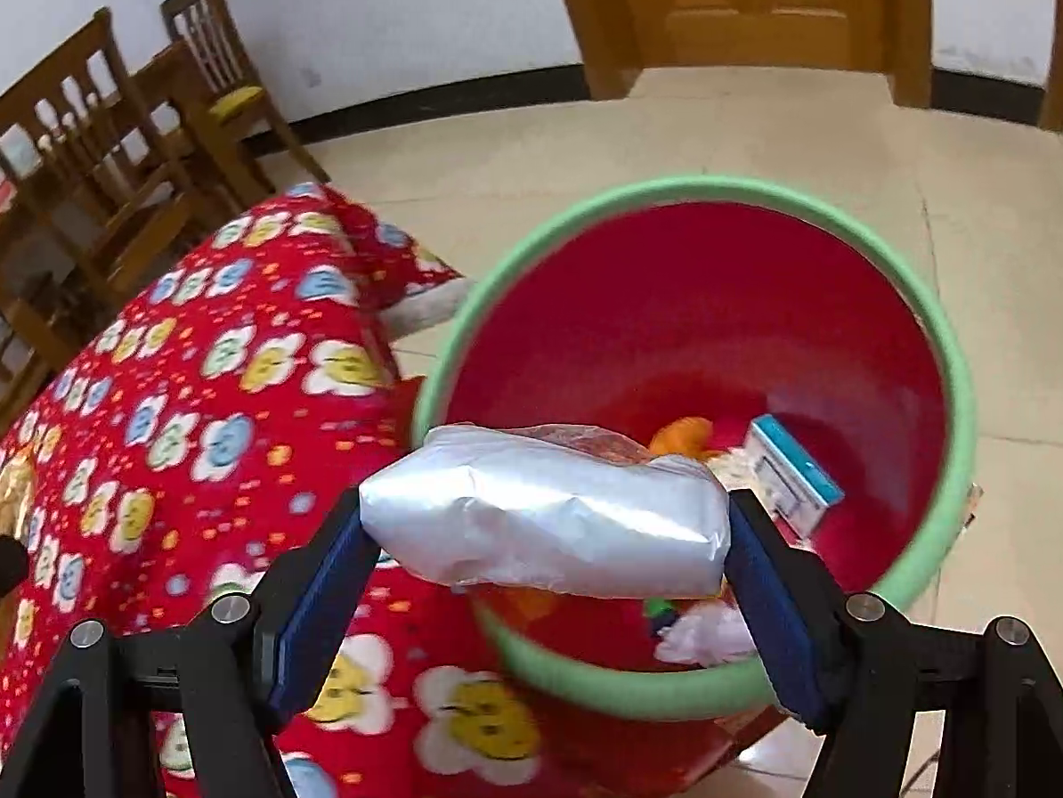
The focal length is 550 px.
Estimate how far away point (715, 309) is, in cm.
31.8
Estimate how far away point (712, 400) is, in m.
0.39
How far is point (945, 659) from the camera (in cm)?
5.8
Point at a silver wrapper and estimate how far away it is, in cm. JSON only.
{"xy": [498, 507], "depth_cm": 9.6}
